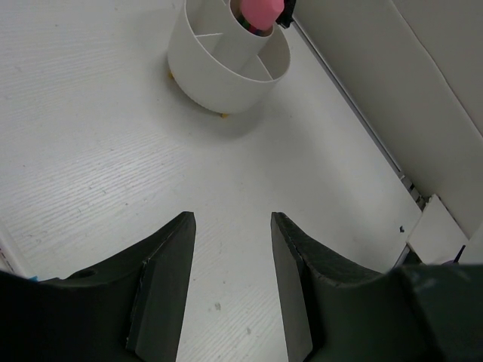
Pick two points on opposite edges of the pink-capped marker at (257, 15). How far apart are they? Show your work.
True size ≈ 4.0 cm
Opposite edges: (243, 15), (279, 15)
Size in pixels = 279 - 243 = 36 px
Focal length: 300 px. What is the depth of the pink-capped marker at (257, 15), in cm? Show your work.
Depth = focal length × true size / size in pixels = 300 × 4.0 / 36 = 33.3 cm
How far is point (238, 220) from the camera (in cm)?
37.2
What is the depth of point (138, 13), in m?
0.41
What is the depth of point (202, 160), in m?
0.38
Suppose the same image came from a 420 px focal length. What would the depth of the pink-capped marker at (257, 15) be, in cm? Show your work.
Depth = focal length × true size / size in pixels = 420 × 4.0 / 36 = 46.7 cm
